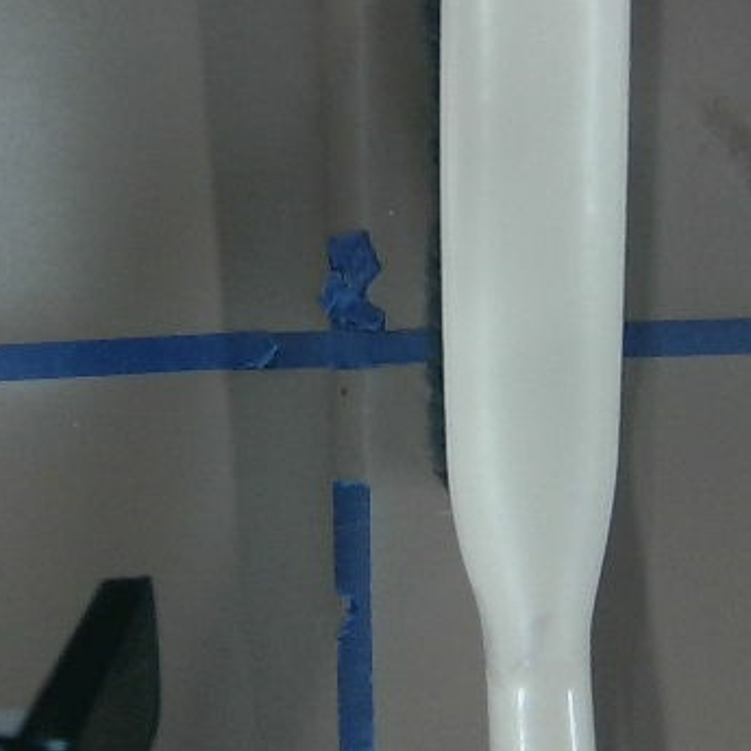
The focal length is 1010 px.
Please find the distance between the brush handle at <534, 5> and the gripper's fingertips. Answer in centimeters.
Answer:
11.0 cm
